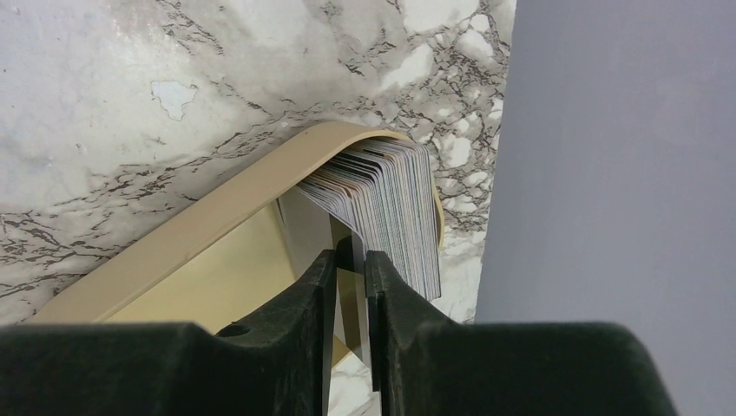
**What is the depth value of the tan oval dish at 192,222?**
0.15 m

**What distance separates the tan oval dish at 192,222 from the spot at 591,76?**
0.26 m

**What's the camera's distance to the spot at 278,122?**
0.18 m

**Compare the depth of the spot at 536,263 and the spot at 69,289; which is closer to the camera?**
the spot at 69,289

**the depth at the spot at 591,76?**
0.26 m

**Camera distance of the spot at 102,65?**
0.13 m

